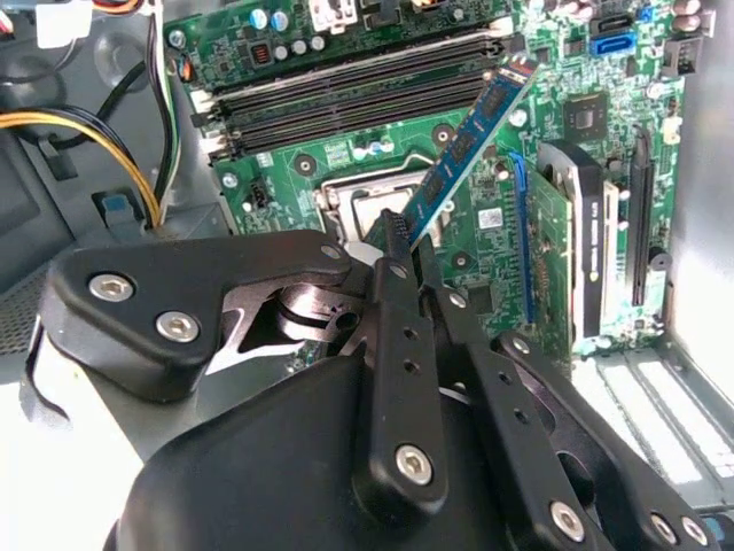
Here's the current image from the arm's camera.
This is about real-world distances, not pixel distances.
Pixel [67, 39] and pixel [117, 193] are 12.5cm apart.
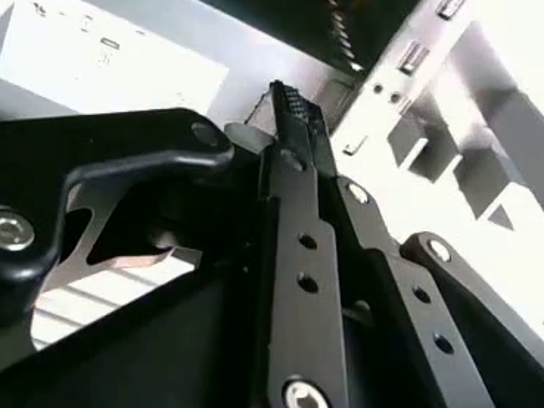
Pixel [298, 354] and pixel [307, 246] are 2.9cm apart.
